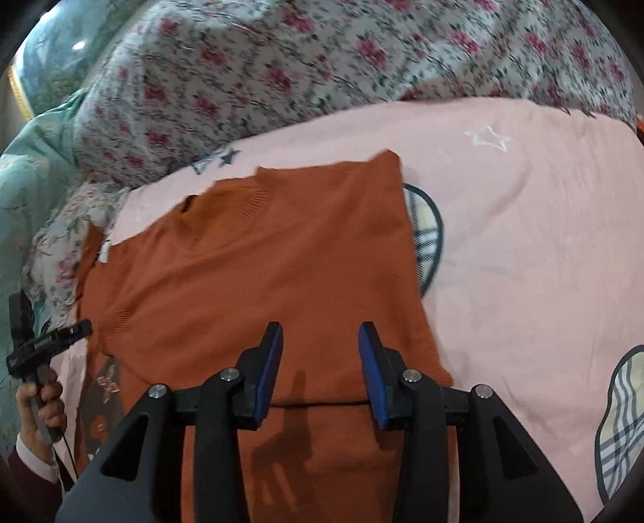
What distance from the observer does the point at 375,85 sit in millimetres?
288

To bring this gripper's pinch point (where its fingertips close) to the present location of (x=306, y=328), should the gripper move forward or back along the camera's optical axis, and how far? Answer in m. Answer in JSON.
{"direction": "forward", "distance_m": 0.046}

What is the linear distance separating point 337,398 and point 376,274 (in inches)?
3.49

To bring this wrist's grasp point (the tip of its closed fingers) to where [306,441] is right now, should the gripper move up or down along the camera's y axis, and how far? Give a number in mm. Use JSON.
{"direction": "down", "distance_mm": 72}

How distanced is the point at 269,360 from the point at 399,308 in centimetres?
9.6

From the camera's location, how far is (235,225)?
27.9 centimetres

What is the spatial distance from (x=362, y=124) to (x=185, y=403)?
0.35 metres

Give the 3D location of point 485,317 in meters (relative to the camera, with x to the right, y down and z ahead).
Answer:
(0.107, 0.033, 0.133)

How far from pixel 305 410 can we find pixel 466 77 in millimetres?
437

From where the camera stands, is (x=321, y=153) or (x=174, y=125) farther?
(x=174, y=125)

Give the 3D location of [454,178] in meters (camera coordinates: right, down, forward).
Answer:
(0.126, -0.082, 0.198)

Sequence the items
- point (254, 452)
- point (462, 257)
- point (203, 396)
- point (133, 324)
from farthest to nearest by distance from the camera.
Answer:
1. point (133, 324)
2. point (462, 257)
3. point (254, 452)
4. point (203, 396)

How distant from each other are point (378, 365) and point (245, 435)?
125 millimetres

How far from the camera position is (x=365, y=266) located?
0.593ft

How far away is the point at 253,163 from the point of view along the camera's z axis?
333mm

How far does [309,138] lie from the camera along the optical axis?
0.32 metres

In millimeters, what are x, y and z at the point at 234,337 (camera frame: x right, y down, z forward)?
(-72, 60, 196)

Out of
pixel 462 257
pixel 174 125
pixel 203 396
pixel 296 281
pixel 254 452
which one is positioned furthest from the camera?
pixel 174 125

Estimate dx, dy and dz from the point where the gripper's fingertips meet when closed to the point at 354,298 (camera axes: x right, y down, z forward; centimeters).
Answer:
(2.3, -1.4, 4.1)

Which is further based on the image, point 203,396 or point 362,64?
point 362,64

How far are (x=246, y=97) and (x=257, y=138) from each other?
0.255ft

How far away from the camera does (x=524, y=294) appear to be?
125 millimetres

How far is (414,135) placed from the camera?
0.825ft

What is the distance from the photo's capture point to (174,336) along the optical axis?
0.22 m

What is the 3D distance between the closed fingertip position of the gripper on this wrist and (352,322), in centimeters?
3.8

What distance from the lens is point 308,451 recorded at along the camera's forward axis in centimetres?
12.2
